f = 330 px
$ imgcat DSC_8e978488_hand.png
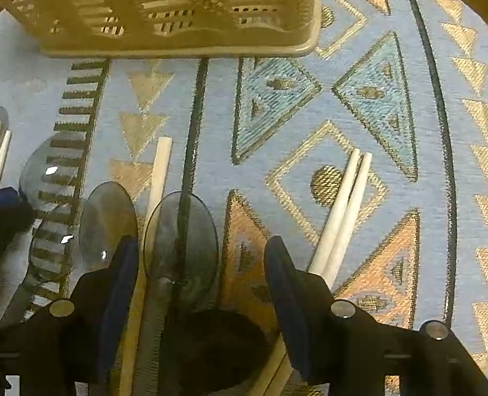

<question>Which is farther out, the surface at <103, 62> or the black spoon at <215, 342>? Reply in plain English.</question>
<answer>The surface at <103, 62> is farther.</answer>
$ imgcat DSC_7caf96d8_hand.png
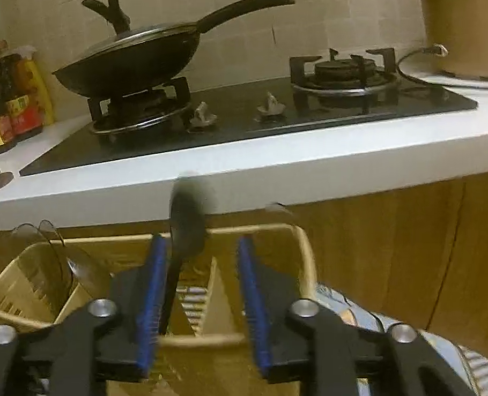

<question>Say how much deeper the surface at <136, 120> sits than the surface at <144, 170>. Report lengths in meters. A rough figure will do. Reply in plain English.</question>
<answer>I'd say 0.19 m.</answer>
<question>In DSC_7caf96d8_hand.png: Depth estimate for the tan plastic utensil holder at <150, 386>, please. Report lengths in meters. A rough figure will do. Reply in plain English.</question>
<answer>Somewhere near 0.15 m.</answer>
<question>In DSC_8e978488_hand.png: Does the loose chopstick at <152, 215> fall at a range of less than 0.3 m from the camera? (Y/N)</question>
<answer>Y</answer>
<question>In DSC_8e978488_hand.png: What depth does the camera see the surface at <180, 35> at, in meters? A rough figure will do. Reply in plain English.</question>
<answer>Depth: 0.16 m.</answer>
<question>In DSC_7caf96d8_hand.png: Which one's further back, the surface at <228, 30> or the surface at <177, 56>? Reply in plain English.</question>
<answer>The surface at <228, 30> lies farther out.</answer>
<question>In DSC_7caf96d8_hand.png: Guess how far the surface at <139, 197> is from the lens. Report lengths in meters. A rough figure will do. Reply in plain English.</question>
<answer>Looks like 0.36 m.</answer>
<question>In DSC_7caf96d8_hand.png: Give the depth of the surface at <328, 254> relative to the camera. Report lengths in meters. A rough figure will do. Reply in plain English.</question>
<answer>That's 0.41 m.</answer>
